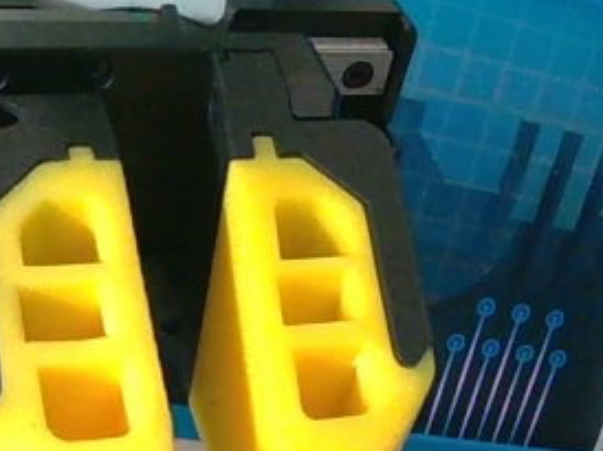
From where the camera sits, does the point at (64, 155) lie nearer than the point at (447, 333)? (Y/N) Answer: Y
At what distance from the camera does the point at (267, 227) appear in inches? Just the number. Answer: 4.9
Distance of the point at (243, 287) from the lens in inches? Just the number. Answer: 4.7
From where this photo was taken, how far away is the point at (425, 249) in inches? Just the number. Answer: 30.3
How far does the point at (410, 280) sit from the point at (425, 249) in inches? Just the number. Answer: 25.6
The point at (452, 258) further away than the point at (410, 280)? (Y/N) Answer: Y
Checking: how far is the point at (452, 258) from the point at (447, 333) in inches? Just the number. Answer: 2.8
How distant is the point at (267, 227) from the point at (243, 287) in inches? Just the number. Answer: 0.4
